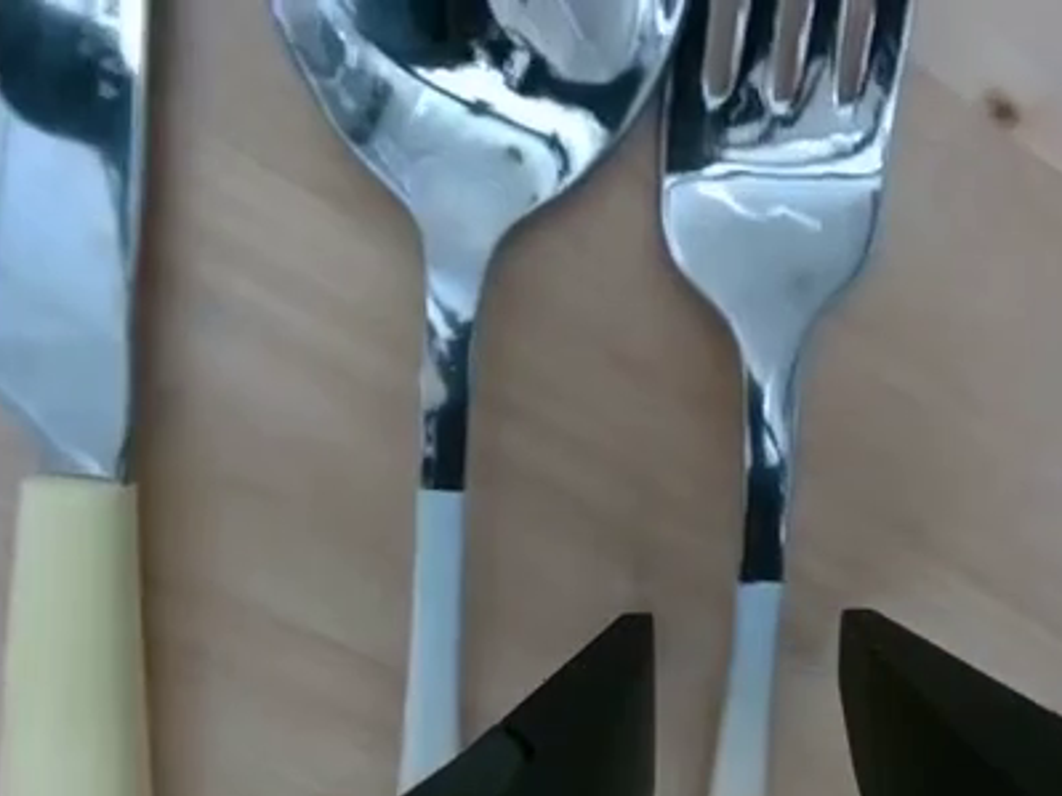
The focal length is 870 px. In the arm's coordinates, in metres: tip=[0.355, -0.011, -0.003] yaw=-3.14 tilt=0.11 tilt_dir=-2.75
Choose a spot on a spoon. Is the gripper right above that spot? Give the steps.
Spoon: at (453, 267)
Going straight down, the gripper lands at: (735, 631)
Error right in the picture ≈ -0.032 m
Error up in the picture ≈ 0.046 m
Picture right, in the arm's axes = (cos(yaw), sin(yaw)) = (cos(-3.14), sin(-3.14)) = (-1.000, -0.002)
Picture up, in the arm's axes = (-sin(yaw), cos(yaw)) = (0.002, -1.000)
Move = error right × picture right + error up × picture up = -0.032 × (-1.000, -0.002) + 0.046 × (0.002, -1.000) = (0.032, -0.046) m
Goal = tip + move = (0.355, -0.011) + (0.032, -0.046) = (0.387, -0.057) m
Length of the move = √(0.032² + (-0.046)²) = 0.056 m
Lined up (within 0.02 m)? 0.056 ≥ 0.02, so no
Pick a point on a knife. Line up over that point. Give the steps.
Knife: at (51, 398)
Going straight down, the gripper lands at: (735, 631)
Error right in the picture ≈ -0.077 m
Error up in the picture ≈ 0.032 m
Picture right, in the arm's axes = (cos(yaw), sin(yaw)) = (cos(-3.14), sin(-3.14)) = (-1.000, -0.002)
Picture up, in the arm's axes = (-sin(yaw), cos(yaw)) = (0.002, -1.000)
Move = error right × picture right + error up × picture up = -0.077 × (-1.000, -0.002) + 0.032 × (0.002, -1.000) = (0.077, -0.032) m
Goal = tip + move = (0.355, -0.011) + (0.077, -0.032) = (0.432, -0.043) m
Length of the move = √(0.077² + (-0.032)²) = 0.083 m
Lined up already (within 0.02 m)? 0.083 ≥ 0.02, so no
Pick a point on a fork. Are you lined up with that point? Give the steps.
Fork: at (773, 267)
Going straight down, the gripper lands at: (735, 631)
Error right in the picture ≈ 0.004 m
Error up in the picture ≈ 0.045 m
Picture right, in the arm's axes = (cos(yaw), sin(yaw)) = (cos(-3.14), sin(-3.14)) = (-1.000, -0.002)
Picture up, in the arm's axes = (-sin(yaw), cos(yaw)) = (0.002, -1.000)
Move = error right × picture right + error up × picture up = 0.004 × (-1.000, -0.002) + 0.045 × (0.002, -1.000) = (-0.004, -0.045) m
Goal = tip + move = (0.355, -0.011) + (-0.004, -0.045) = (0.351, -0.056) m
Length of the move = √((-0.004)² + (-0.045)²) = 0.045 m
Lined up (within 0.02 m)? 0.045 ≥ 0.02, so no
